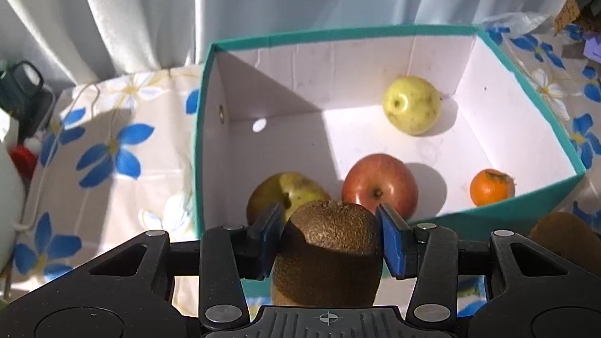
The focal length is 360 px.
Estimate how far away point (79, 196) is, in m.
0.312
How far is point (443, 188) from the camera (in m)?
0.341
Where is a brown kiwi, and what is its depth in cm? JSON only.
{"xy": [563, 234], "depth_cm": 16.4}
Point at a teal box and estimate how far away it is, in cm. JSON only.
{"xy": [285, 102], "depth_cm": 38.7}
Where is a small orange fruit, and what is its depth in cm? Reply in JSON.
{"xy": [490, 185], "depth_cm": 30.3}
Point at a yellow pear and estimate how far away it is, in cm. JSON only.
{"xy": [411, 104], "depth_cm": 35.3}
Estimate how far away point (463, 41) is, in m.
0.368
